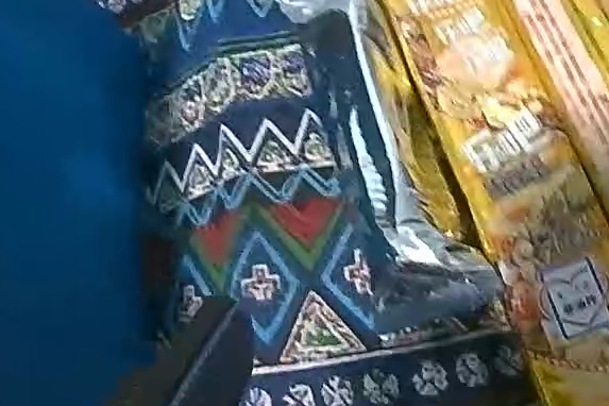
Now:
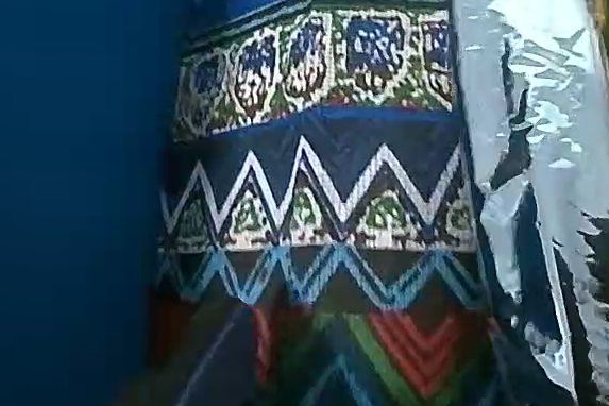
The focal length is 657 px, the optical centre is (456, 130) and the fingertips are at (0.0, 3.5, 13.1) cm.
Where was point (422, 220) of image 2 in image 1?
[292, 154]
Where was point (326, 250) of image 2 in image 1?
[242, 177]
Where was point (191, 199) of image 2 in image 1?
[164, 181]
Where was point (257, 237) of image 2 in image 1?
[205, 185]
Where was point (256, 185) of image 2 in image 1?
[200, 159]
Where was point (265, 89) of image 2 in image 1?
[198, 108]
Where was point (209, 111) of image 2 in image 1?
[168, 129]
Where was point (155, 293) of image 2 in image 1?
[149, 241]
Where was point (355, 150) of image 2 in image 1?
[251, 125]
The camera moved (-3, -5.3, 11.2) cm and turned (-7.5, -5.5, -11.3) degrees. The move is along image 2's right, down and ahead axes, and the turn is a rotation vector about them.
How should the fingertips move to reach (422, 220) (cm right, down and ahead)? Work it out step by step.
Match in image 1: (292, 154)
Lens distortion: small
Corrected for the turn = (292, 154) rotated by (7.5, 5.5, 11.3) degrees = (363, 43)
Shift in y = 43 - 220 = -177 px
Pixels from centre = 43 - 130 = -87 px
Depth = (focal length * move down - pixels from centre * move ahead) / shift = (657 * (-5.3) - (-87) * 11.2) / (-177) = (-3482.1 - (-974.4)) / (-177) = -2507.7 / (-177) = 14.2 cm
Right of the camera = (x - centre x) * depth / focal length = (422 - 456) * 14.2 / 657 = -0.7 cm
Down from the camera = (y - centre y) * depth / focal length = (220 - 130) * 14.2 / 657 = 1.9 cm
Offset = (right, down, depth) - fingertips = (-0.7, 1.9, 14.2) - (0.0, 3.5, 13.1) = (-0.7, -1.6, 1.1) cm
Between the fingers? no
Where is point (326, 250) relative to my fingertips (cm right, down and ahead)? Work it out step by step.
Match in image 1: (242, 177)
Lens distortion: small
Corrected for the turn = (242, 177) rotated by (7.5, 5.5, 11.3) degrees = (312, 55)
Shift in y = 55 - 250 = -195 px
Pixels from centre = 55 - 130 = -75 px
Depth = (focal length * move down - pixels from centre * move ahead) / shift = (657 * (-5.3) - (-75) * 11.2) / (-195) = (-3482.1 - (-840)) / (-195) = -2642.1 / (-195) = 13.5 cm
Right of the camera = (x - centre x) * depth / focal length = (326 - 456) * 13.5 / 657 = -2.7 cm
Down from the camera = (y - centre y) * depth / focal length = (250 - 130) * 13.5 / 657 = 2.5 cm
Offset = (right, down, depth) - fingertips = (-2.7, 2.5, 13.5) - (0.0, 3.5, 13.1) = (-2.7, -1.0, 0.4) cm
Between the fingers? maybe
